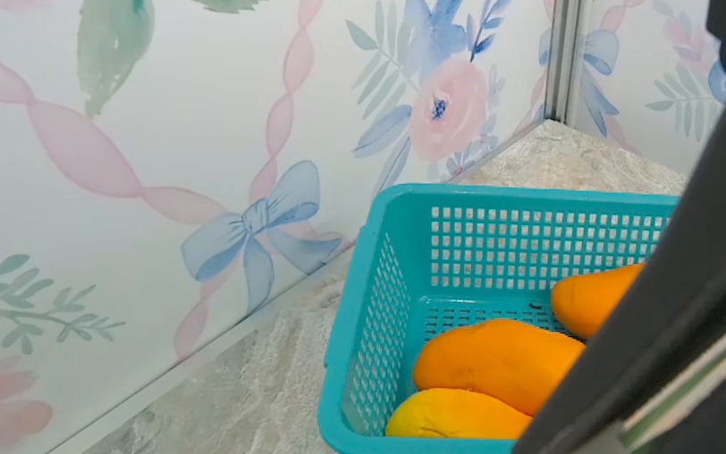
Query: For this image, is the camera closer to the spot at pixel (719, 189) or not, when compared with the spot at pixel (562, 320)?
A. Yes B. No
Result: A.
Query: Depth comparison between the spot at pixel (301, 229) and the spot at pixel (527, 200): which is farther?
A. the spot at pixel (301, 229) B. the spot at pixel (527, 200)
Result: A.
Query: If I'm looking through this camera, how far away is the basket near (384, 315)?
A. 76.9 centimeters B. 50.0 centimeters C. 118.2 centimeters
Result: B.
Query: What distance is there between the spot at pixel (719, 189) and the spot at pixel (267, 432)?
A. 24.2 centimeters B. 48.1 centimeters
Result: B.
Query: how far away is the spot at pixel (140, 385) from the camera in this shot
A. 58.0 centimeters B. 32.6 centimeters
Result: A.
